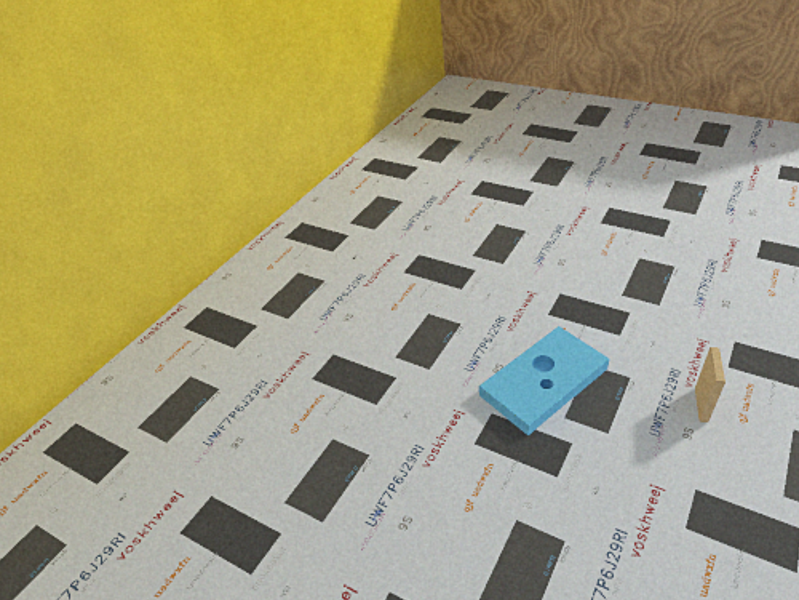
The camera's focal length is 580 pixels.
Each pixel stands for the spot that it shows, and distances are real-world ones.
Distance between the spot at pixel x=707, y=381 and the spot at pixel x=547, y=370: 165 mm
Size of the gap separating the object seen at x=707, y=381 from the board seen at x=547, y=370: 93 mm
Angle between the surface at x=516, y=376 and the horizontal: 0 degrees
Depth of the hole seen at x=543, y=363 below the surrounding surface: 11 mm
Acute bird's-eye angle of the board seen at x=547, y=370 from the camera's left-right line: 38 degrees
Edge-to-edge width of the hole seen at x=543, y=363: 25 mm
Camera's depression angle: 41 degrees
